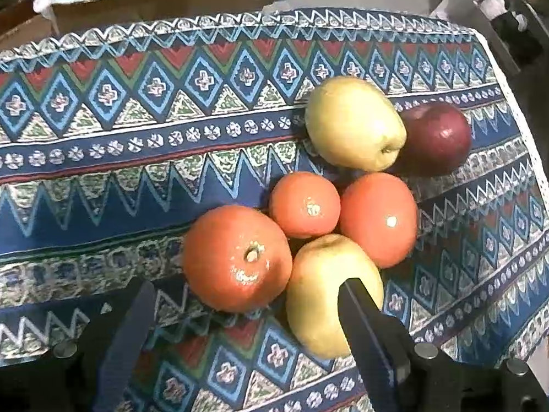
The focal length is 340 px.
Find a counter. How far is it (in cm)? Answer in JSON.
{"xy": [70, 202], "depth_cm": 19.8}
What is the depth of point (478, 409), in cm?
5.5
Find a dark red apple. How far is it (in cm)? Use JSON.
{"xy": [439, 136], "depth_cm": 23.3}
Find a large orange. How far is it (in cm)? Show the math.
Location: (235, 258)
Edges: (221, 206), (251, 311)
Size in the image = √((251 - 221)² + (311 - 206)²) = 109 px
Physical size ≈ 6.1 cm
Distance = focal length · physical size / size in the image = 340 · 6.1 / 109 = 19.0 cm
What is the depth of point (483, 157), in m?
0.32
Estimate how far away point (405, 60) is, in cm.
31.4
